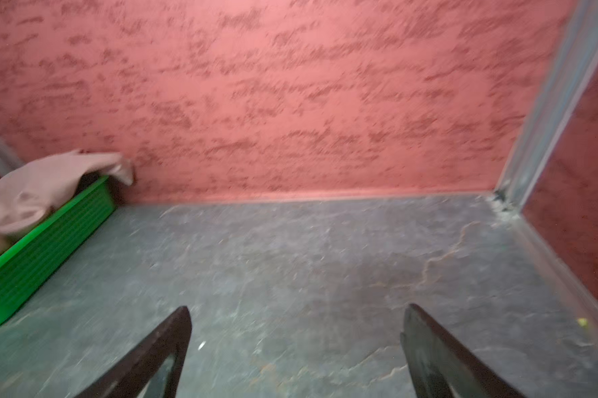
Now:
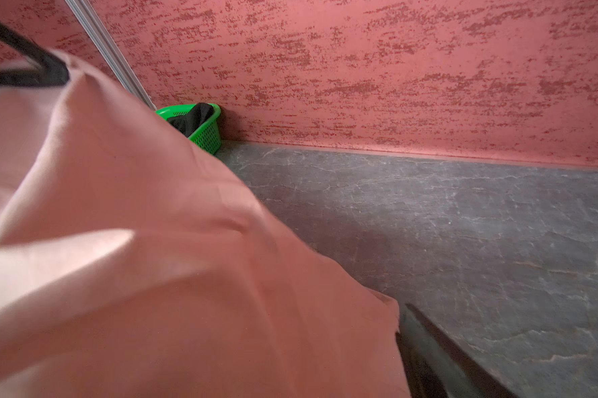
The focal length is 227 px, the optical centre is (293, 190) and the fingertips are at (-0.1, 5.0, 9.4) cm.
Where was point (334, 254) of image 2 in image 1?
[217, 313]
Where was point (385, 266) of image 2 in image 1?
[263, 315]
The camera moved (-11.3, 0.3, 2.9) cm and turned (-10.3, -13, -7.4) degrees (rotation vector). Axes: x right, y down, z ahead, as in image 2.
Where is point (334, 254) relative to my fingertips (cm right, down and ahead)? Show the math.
Same point in image 1: (217, 313)
Lens distortion: small
With the camera's turn undone = (217, 313) rotated by (10.3, 13, 7.4) degrees = (264, 254)
Parallax in x = 264 - 334 = -70 px
Pixels from centre = 264 - 293 = -29 px
Depth = (focal length × move right - pixels from centre × move ahead) / parallax = (227 × (-11.3) - (-29) × 2.9) / (-70) = (-2565.1 - (-84.1)) / (-70) = -2481 / (-70) = 35.4 cm
Right of the camera ≈ 6.5 cm
Down from the camera ≈ 9.3 cm
From the fingertips = (right, down, depth) - fingertips = (6.5, 9.3, 35.4) - (-0.1, 5.0, 9.4) = (6.6, 4.3, 26.0) cm
Would the fingertips close on that exact spot? no
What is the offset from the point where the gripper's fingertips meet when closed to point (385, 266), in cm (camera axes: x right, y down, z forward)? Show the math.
Same point in image 1: (263, 315)
Lens distortion: small
With the camera's turn undone = (263, 315) rotated by (10.3, 13, 7.4) degrees = (303, 264)
Parallax in x = 303 - 385 = -82 px
Pixels from centre = 303 - 293 = 10 px
Depth = (focal length × move right - pixels from centre × move ahead) / parallax = (227 × (-11.3) - 10 × 2.9) / (-82) = (-2565.1 - 29) / (-82) = -2594.1 / (-82) = 31.6 cm
Right of the camera ≈ 12.8 cm
Down from the camera ≈ 10.0 cm
From the fingertips = (right, down, depth) - fingertips = (12.8, 10.0, 31.6) - (-0.1, 5.0, 9.4) = (12.9, 5.0, 22.2) cm
Would the fingertips close on that exact spot? no
